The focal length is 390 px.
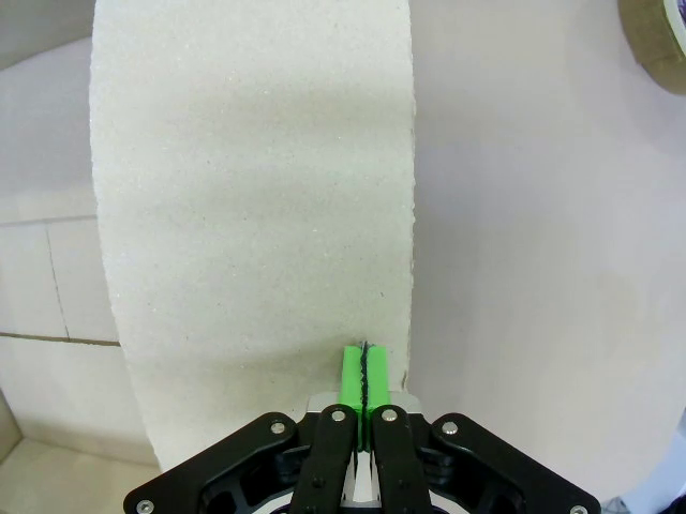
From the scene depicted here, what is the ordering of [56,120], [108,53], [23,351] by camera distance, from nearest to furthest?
[108,53]
[56,120]
[23,351]

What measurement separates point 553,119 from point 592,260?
0.10 metres

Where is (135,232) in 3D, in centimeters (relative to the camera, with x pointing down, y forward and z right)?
(-1.1, 11.9, -7.1)

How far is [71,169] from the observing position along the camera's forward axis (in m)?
0.21

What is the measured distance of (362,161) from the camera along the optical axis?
0.12m

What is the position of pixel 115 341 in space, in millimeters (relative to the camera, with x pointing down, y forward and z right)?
(54, 243, -166)

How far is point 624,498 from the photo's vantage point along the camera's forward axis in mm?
326

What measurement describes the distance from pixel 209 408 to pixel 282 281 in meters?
0.06

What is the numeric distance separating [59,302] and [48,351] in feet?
0.17

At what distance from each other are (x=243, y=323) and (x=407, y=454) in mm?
74

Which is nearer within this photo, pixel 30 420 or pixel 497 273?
pixel 497 273

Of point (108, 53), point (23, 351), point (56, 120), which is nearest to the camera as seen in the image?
point (108, 53)

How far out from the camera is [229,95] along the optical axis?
110 millimetres

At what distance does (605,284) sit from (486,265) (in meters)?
0.11

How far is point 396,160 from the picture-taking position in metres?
0.12

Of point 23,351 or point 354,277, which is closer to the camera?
point 354,277

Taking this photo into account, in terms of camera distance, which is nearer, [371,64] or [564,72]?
[371,64]

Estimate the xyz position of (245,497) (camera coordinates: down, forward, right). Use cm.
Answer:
(6.0, 8.6, -2.6)

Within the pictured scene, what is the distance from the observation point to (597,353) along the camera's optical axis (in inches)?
10.27

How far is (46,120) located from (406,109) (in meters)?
0.25

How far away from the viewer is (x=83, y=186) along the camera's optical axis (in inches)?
8.37

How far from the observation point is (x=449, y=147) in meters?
0.22

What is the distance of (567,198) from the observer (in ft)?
0.74
